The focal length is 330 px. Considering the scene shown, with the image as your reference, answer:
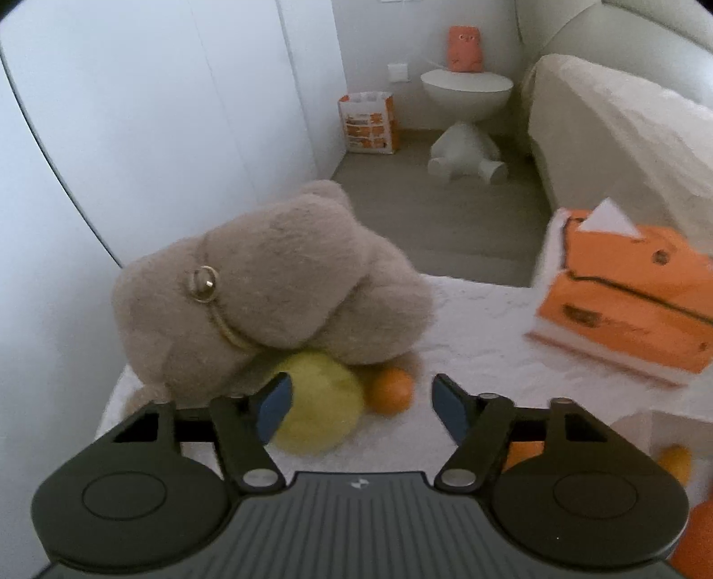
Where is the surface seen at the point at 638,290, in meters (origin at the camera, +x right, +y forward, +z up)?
(0.179, 0.157, 0.001)

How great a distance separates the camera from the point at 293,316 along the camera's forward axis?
16.6cm

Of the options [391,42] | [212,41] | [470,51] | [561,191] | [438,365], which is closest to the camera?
[438,365]

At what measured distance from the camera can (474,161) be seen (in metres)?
1.174

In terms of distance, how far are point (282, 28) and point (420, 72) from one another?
0.660m

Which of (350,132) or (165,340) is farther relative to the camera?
(350,132)

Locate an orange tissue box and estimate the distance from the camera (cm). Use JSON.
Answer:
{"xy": [635, 294], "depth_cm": 15.8}

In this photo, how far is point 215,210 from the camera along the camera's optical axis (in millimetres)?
676

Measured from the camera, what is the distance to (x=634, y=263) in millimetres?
158

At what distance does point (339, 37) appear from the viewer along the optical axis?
1.135 m

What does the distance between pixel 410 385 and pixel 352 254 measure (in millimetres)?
91

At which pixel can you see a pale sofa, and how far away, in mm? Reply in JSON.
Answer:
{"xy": [603, 114], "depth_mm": 478}

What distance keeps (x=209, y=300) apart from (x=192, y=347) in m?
0.030

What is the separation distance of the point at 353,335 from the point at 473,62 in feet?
4.345

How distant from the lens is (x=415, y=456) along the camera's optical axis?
188mm

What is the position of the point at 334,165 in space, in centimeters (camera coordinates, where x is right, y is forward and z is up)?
(-9.3, 132.7, 51.4)

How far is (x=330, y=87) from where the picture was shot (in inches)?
45.90

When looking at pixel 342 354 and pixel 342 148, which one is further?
pixel 342 148

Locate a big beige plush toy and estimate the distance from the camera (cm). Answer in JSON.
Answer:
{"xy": [266, 285], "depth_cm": 16.0}

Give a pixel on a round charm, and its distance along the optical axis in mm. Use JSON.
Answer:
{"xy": [204, 284], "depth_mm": 167}

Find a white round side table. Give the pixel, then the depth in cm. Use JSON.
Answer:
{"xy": [466, 94], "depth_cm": 94.8}

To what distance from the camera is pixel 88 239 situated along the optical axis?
38.0cm

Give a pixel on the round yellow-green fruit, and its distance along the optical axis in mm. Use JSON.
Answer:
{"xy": [318, 404], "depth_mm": 167}
